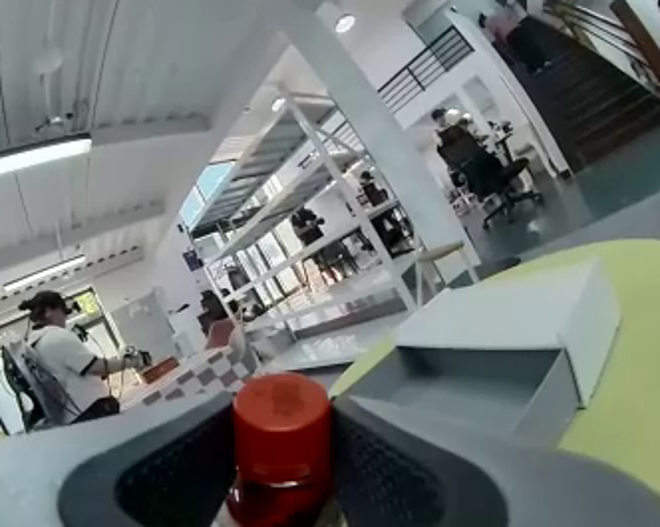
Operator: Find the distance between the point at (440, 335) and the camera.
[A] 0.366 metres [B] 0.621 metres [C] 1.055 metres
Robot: [A]
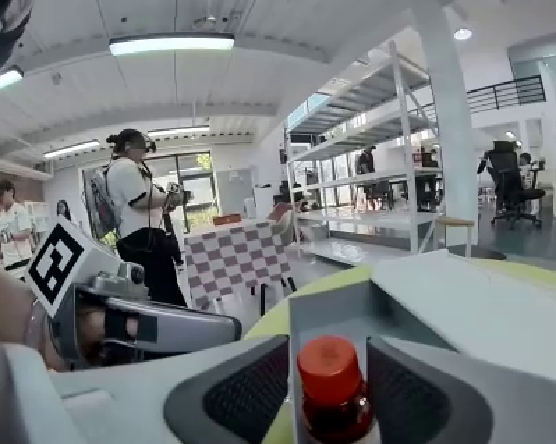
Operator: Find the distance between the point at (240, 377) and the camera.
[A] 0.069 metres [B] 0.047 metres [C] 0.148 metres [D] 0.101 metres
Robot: [A]
